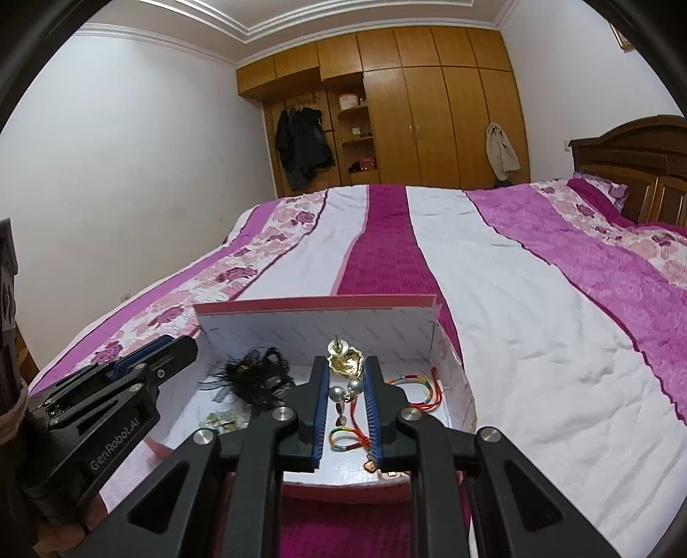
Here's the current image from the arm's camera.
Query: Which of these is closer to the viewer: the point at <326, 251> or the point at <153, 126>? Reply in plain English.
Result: The point at <326, 251> is the nearer one.
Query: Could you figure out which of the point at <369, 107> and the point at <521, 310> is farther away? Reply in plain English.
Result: The point at <369, 107> is further away.
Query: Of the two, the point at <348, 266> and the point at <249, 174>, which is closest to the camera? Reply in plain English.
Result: The closer one is the point at <348, 266>.
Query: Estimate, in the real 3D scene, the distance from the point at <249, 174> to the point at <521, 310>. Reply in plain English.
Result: ~9.7 feet
